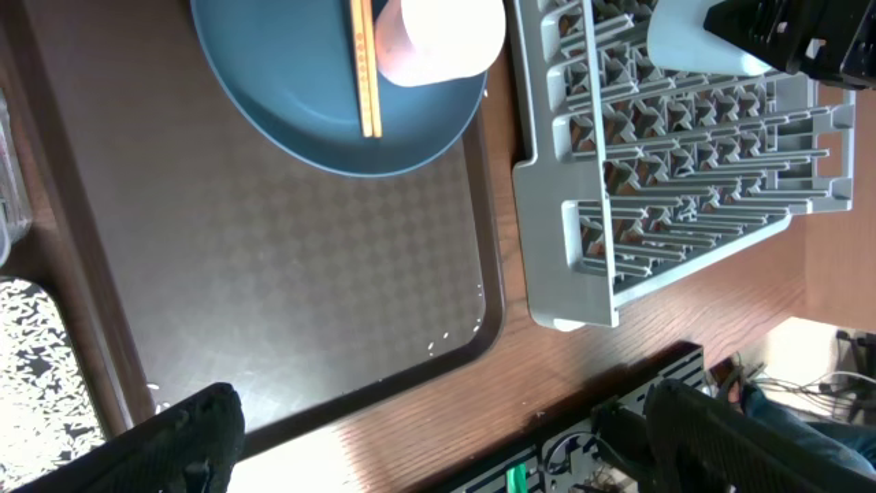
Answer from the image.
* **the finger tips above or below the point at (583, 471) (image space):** above
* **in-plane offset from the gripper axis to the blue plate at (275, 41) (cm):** 11 left / 7 up
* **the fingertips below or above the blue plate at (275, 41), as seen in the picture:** below
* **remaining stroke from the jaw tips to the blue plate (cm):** 26
